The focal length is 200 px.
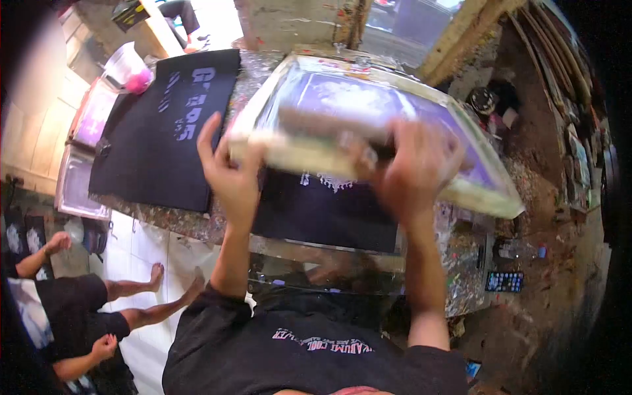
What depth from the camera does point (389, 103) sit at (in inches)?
16.69

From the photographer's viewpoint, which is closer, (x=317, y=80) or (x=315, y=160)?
(x=315, y=160)

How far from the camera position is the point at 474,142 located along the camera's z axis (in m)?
0.377

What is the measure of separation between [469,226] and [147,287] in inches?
67.37

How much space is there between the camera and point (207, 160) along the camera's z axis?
24.4 centimetres

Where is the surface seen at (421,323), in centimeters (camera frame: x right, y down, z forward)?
(19.4, 22.0, 25.7)

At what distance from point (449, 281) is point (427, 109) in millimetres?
504

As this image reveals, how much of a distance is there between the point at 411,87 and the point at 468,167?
1.043 ft

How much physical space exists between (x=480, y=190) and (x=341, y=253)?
35.5 centimetres

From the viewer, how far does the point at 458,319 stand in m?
0.479

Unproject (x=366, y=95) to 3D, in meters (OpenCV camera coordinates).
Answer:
(0.137, -0.240, 0.428)

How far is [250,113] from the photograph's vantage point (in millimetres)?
257

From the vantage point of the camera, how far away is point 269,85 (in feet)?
1.051

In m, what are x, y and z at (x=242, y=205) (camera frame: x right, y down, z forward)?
(-0.088, 0.012, 0.260)

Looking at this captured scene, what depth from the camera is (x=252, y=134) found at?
230 mm

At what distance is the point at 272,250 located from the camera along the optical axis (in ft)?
1.578

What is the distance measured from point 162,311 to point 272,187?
2.459 feet

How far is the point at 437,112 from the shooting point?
1.500 feet

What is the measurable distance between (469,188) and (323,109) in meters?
0.294
